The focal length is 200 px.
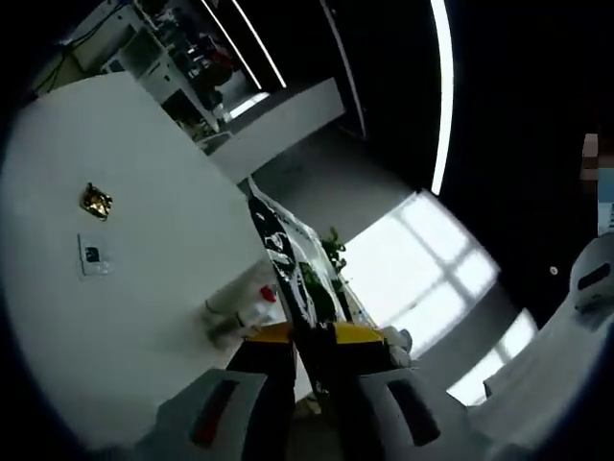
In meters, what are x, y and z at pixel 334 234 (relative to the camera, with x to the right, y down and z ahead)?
(0.143, 0.029, 1.251)

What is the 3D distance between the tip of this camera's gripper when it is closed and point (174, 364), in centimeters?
23.5

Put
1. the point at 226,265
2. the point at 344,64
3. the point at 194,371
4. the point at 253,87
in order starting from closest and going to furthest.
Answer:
the point at 194,371 < the point at 226,265 < the point at 344,64 < the point at 253,87

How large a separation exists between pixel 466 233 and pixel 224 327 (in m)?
3.01

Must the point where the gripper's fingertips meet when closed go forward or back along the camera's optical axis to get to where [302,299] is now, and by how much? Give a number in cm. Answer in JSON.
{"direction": "back", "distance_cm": 2.4}

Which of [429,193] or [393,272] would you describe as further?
[429,193]

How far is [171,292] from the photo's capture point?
0.28 m

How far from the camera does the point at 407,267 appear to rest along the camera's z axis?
235.6 cm

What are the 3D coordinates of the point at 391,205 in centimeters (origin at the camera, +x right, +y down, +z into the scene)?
(117.6, -36.4, 279.0)

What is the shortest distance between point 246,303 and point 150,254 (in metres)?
0.20

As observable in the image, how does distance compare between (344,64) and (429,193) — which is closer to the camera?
(344,64)

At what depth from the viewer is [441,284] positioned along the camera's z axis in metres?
2.10

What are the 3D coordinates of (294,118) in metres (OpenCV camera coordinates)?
(-0.257, -1.668, 2.722)

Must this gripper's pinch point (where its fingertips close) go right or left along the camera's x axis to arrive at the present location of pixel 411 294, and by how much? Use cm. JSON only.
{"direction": "right", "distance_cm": 122.6}

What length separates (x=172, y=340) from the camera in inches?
8.34

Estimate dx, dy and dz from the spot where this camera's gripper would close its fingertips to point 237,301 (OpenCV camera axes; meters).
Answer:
(-0.120, 0.068, 0.185)

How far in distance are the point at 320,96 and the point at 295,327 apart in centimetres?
326.7

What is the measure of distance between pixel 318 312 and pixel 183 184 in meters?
0.64

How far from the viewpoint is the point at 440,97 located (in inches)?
48.22

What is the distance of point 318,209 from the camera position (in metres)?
3.10

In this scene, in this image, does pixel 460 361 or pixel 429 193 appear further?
pixel 429 193

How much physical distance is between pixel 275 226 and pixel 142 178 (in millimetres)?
465

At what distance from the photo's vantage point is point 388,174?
302.5 centimetres

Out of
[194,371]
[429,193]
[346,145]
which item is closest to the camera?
[194,371]

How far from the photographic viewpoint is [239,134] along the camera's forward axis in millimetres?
2526

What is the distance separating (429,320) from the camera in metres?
1.96

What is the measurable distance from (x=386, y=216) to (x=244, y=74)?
5543mm
